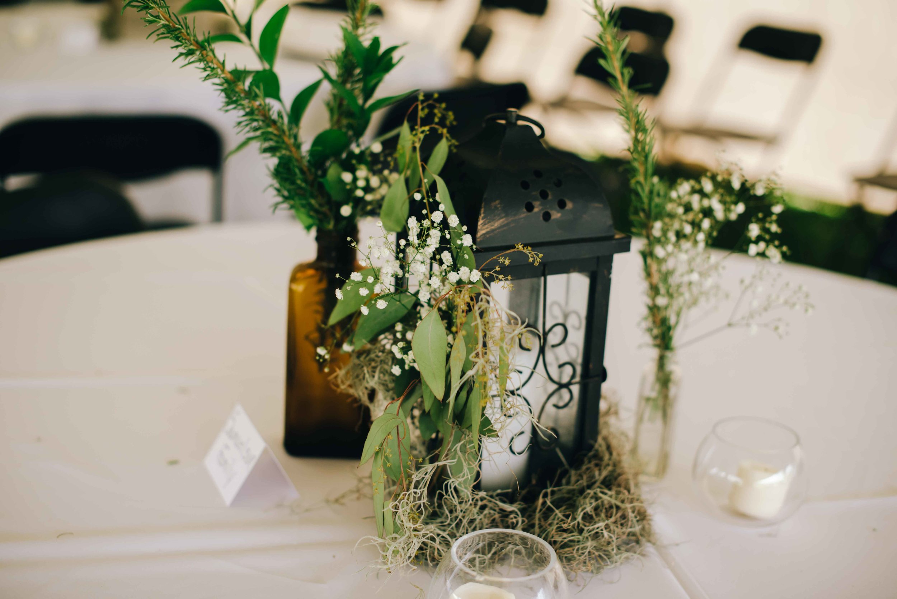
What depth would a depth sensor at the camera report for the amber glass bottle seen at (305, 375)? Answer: Approximately 756 mm.
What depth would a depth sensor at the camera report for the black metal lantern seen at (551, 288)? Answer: Approximately 684 mm.
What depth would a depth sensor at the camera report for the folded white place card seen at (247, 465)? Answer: Approximately 720 mm.
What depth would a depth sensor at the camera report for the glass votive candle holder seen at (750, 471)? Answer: Approximately 716 mm.
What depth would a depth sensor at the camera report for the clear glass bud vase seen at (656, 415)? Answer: Approximately 788 mm.
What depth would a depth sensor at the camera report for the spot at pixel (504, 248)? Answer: Approximately 651 mm.
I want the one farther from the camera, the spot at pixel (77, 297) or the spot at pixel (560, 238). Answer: The spot at pixel (77, 297) sits farther back.
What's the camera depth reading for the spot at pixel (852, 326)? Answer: 1063 mm from the camera.
